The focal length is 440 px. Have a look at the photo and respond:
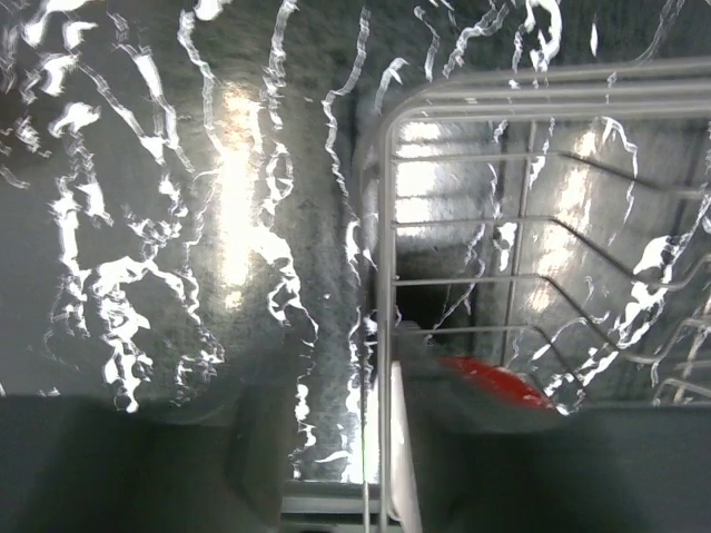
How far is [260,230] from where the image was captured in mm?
224

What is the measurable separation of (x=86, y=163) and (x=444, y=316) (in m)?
0.201

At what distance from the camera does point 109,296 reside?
0.235 metres

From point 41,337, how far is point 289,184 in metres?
0.169

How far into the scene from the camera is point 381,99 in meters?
0.201

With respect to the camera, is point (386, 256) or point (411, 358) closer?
point (411, 358)

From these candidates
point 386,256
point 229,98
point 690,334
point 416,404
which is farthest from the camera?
point 690,334

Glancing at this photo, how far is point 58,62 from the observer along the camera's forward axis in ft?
0.617

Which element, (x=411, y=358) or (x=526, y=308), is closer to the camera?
(x=411, y=358)

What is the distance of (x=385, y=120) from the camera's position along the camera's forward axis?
0.205 meters

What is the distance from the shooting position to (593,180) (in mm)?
221

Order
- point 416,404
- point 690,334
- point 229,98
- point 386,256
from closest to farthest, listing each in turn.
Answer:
point 416,404, point 229,98, point 386,256, point 690,334

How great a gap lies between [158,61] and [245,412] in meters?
0.178

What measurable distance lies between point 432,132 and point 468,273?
79mm

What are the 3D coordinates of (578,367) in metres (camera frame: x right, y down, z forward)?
(0.140, 0.064, 0.271)

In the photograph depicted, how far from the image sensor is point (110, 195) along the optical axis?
0.213 meters

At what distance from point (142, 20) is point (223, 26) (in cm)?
3.3

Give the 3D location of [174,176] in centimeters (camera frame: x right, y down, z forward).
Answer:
(-8.8, -4.4, 21.0)

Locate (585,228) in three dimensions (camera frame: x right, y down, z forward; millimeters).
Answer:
(124, -20, 232)

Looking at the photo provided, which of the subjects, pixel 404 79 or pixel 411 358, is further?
pixel 404 79

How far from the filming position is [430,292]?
0.243 m

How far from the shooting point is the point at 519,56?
19.5cm

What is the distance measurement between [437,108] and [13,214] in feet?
0.702
